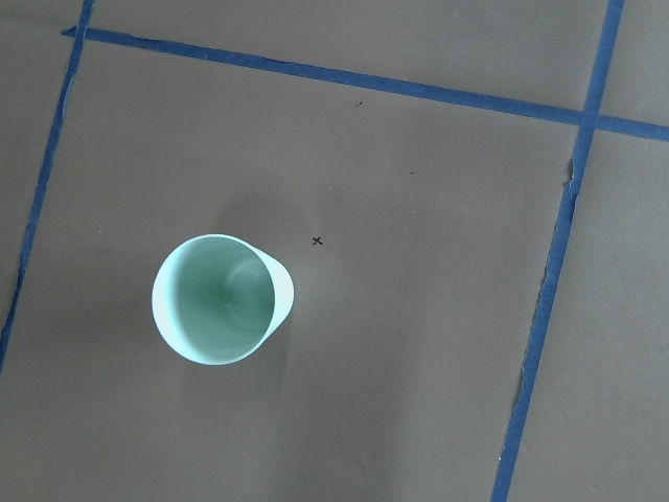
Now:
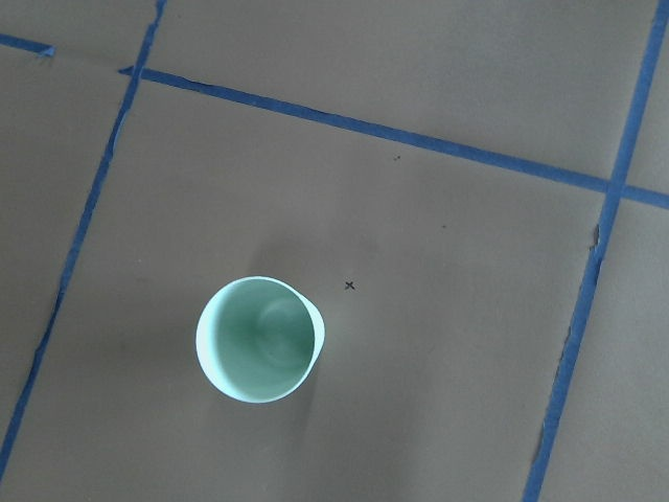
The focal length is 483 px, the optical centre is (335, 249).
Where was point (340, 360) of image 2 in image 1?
[312, 318]
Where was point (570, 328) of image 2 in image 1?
[546, 269]
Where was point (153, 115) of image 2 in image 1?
[101, 77]
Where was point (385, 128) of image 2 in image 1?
[344, 72]
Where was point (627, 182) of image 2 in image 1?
[601, 112]
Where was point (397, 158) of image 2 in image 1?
[359, 104]
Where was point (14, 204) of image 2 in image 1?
out of view
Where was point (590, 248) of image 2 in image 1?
[564, 184]
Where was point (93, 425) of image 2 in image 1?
[66, 402]
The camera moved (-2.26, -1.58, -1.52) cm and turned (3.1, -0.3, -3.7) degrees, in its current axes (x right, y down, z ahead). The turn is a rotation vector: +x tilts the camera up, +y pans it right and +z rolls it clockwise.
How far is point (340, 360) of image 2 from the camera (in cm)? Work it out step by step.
Match in image 1: (312, 318)
Lens distortion: small
With the camera's turn undone = (312, 318) rotated by (-3.1, 0.3, 3.7) degrees = (309, 343)
Parallax in x = 309 - 340 = -31 px
Pixels from centre = 309 - 335 = -26 px
Depth = (focal length · move right - pixels from centre · move ahead) / parallax = (483 · (-2.26) - (-26) · (-1.52)) / (-31) = (-1091.58 - 39.52) / (-31) = -1131.1 / (-31) = 36.5 cm
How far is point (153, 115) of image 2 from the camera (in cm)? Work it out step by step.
Match in image 1: (101, 77)
Lens distortion: small
With the camera's turn undone = (101, 77) rotated by (-3.1, 0.3, 3.7) degrees = (119, 92)
Parallax in x = 119 - 153 = -34 px
Pixels from centre = 119 - 335 = -216 px
Depth = (focal length · move right - pixels from centre · move ahead) / parallax = (483 · (-2.26) - (-216) · (-1.52)) / (-34) = (-1091.58 - 328.32) / (-34) = -1419.9 / (-34) = 41.8 cm
